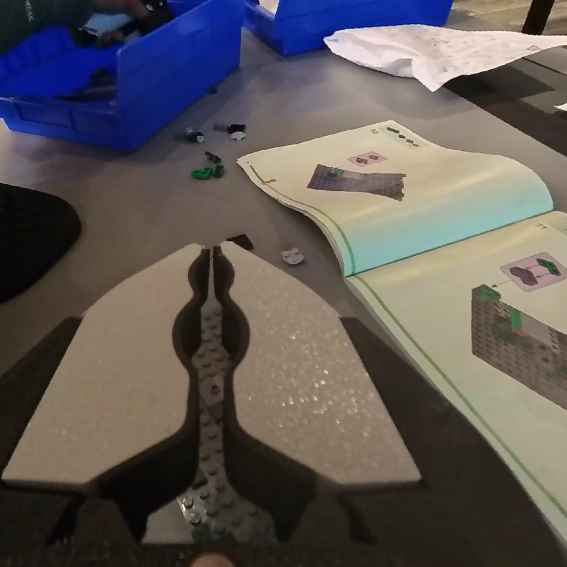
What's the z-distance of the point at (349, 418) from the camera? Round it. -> 8 cm
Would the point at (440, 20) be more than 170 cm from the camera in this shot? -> nope
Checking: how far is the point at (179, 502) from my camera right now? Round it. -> 20 cm
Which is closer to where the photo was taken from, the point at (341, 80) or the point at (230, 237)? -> the point at (230, 237)
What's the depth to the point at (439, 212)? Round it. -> 33 cm
